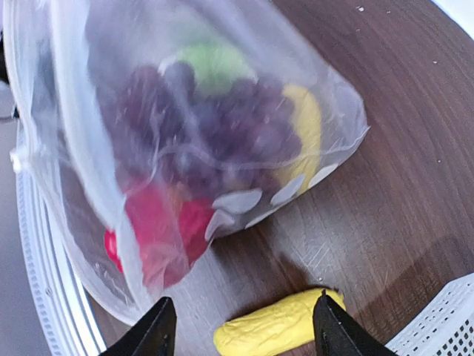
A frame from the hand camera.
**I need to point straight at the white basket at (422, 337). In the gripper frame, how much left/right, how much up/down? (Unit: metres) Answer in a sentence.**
The alignment correction needed for the white basket at (422, 337) in gripper coordinates is 0.147 metres right and 0.089 metres down.

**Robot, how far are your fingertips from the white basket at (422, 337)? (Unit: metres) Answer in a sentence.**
From the end effector fingertips to the white basket at (422, 337) it is 0.172 metres.

